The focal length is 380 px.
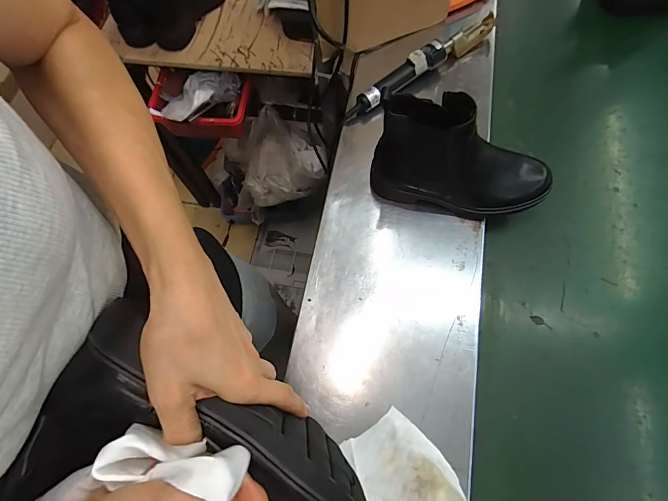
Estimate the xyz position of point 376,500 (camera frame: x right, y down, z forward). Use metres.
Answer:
(0.045, 0.266, 0.408)

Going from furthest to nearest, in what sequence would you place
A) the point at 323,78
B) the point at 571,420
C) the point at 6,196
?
1. the point at 323,78
2. the point at 571,420
3. the point at 6,196

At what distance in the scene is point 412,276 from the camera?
520 millimetres

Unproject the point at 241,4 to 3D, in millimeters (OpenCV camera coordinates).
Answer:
(-206, -550, 857)

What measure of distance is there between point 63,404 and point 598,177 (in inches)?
28.35

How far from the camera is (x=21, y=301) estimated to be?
0.543ft

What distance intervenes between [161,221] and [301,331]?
300 millimetres

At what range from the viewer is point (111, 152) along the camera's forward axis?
0.805 ft

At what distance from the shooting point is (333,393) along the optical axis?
1.526 ft

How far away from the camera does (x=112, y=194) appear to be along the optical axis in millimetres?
247

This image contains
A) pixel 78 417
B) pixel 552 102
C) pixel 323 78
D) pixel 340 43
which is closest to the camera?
pixel 78 417

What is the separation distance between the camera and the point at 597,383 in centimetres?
49.7

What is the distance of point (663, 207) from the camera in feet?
1.86

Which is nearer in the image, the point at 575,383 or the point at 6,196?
the point at 6,196

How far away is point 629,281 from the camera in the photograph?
1.752ft

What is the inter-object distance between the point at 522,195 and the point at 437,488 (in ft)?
1.24

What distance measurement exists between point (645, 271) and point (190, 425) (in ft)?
2.00

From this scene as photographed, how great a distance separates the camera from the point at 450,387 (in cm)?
46.1

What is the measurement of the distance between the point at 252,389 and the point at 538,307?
0.45 meters

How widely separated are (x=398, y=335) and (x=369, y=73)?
0.52 meters

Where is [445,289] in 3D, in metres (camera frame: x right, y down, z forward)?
(0.148, 0.052, 0.507)

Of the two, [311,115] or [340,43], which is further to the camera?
[311,115]

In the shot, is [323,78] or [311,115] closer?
[323,78]
